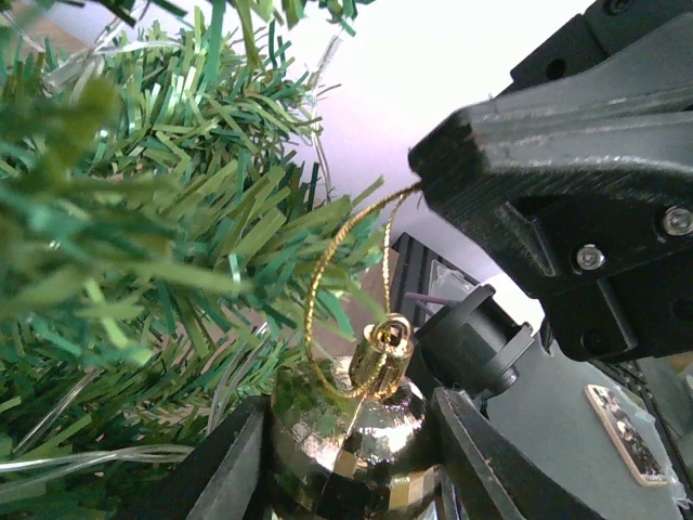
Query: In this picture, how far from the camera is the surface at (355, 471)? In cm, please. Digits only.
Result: 7
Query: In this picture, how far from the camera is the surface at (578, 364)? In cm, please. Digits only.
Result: 73
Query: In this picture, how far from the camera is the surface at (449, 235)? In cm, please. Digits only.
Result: 71
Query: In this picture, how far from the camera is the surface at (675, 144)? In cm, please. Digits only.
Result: 8
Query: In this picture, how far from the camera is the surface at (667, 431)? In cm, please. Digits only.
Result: 74
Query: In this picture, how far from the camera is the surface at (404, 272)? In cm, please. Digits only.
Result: 63
